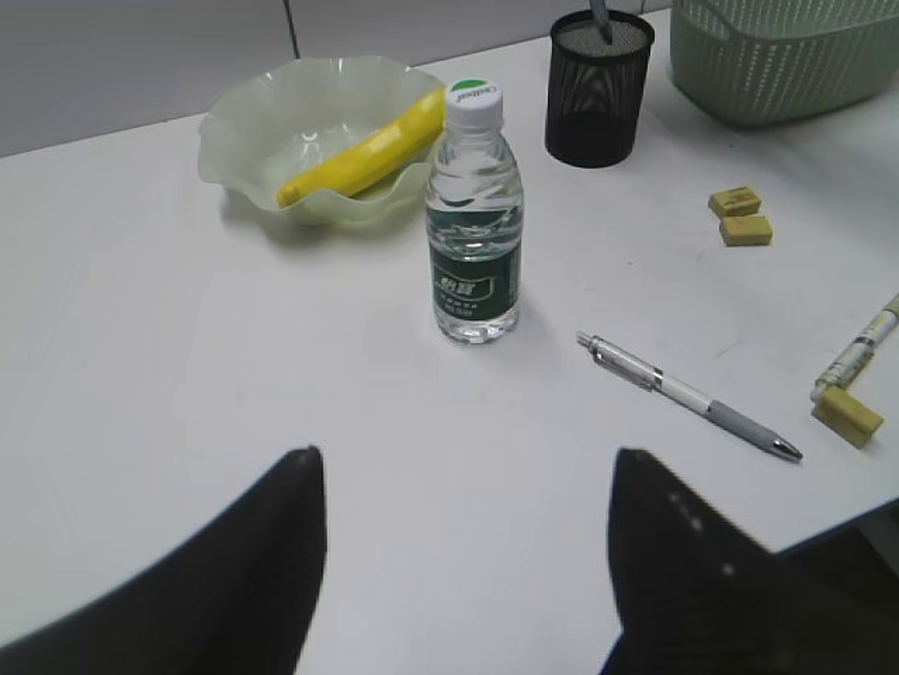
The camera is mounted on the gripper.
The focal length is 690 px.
Query: If the yellow eraser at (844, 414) and the bottle at (475, 197) were packed into a tray keeping their left-to-right order from the photo, which end would the bottle at (475, 197) go in, left or right?
Result: Left
Query: With respect to the yellow eraser, does a rightward slide of the gripper in the camera image move it away from it or toward it?
Result: Toward it
Query: If this photo were turned upside down, which would then appear higher in it: the bottle at (475, 197) or the yellow eraser?
Result: The yellow eraser
